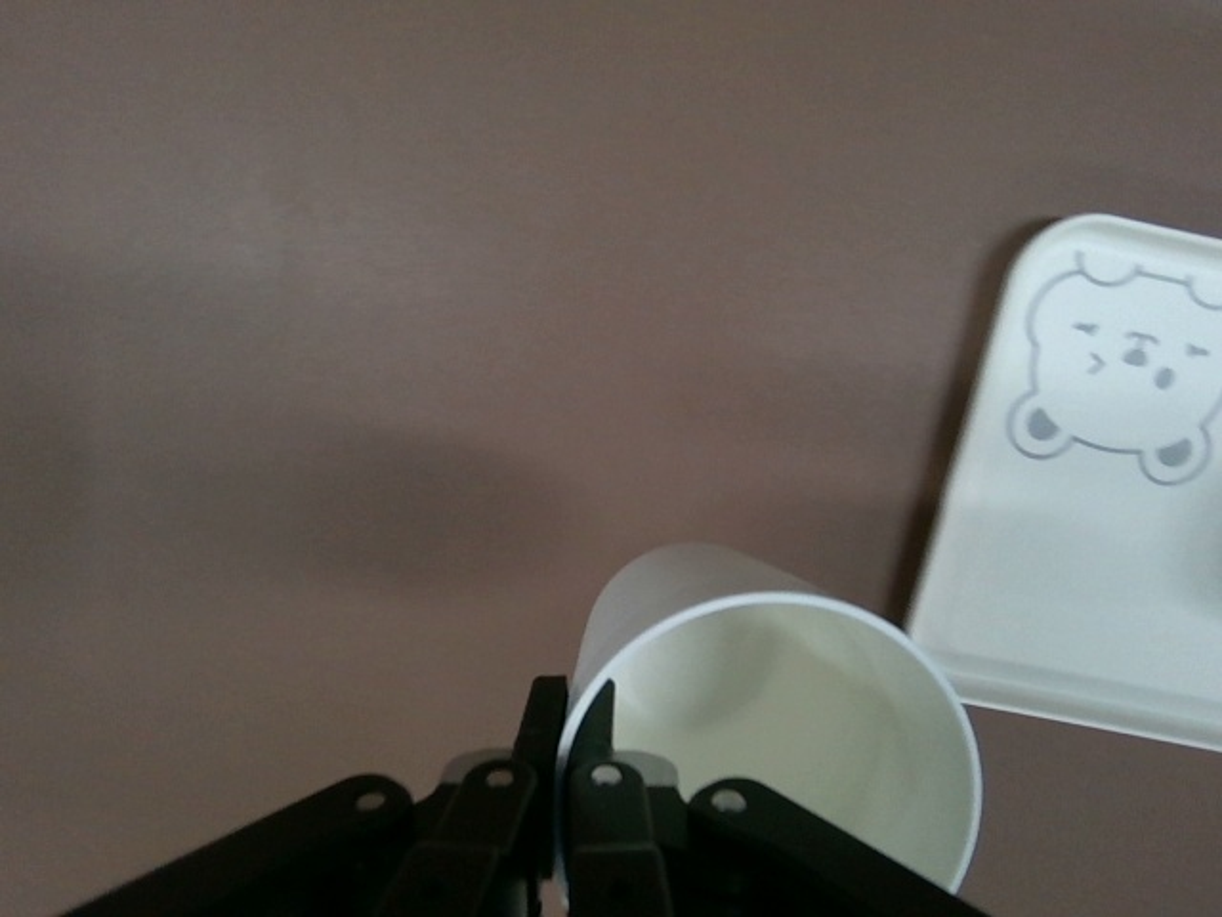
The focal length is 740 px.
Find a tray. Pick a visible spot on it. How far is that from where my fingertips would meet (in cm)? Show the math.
Where the fingertips would meet: pixel (570, 746), depth ≈ 16.4 cm
Tray: pixel (1068, 575), depth ≈ 33.6 cm
Ahead = object depth - fingertip depth = 33.6 - 16.4 = 17.2 cm
Right of the fingertips ≈ 21.7 cm
Down from the fingertips ≈ -1.2 cm
Total distance = sqrt(ahead^2 + right^2 + down^2) = sqrt(17.2^2 + 21.7^2 + (-1.2)^2) = 27.7 cm
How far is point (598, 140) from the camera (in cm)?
30.8
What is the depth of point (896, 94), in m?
0.304
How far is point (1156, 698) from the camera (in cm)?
34.7
